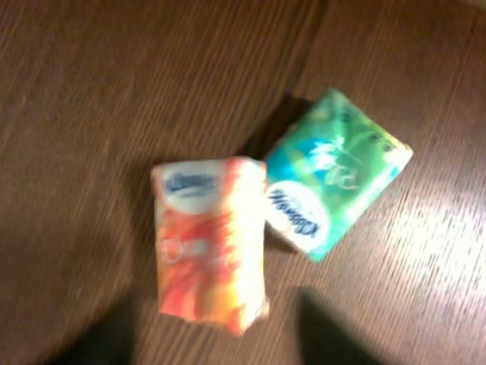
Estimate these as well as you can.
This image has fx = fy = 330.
How much more forward travel do the fingers need to be level with the orange Kleenex pack at 210,192?

6.2 cm

For a straight-on approach to the orange Kleenex pack at 210,192, what lateral and vertical repositioning does the gripper need first?

left 0.2 cm and up 0.5 cm

